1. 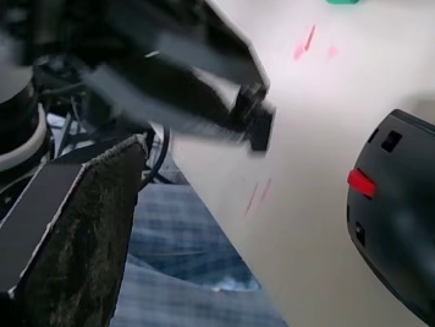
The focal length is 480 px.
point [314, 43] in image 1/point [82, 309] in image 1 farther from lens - point [314, 43] in image 1
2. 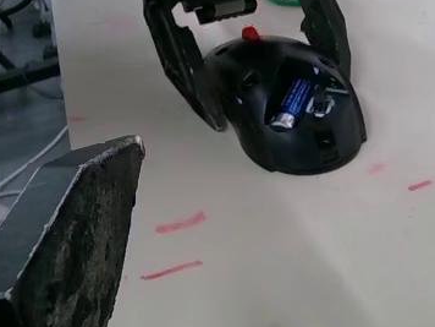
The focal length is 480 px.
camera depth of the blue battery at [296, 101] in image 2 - 21.3 centimeters
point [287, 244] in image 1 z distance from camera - 24.9 centimeters
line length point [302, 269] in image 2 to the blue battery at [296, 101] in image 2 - 7.7 centimeters
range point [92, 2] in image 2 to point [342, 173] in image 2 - 25.3 centimeters
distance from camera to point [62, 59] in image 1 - 16.7 centimeters
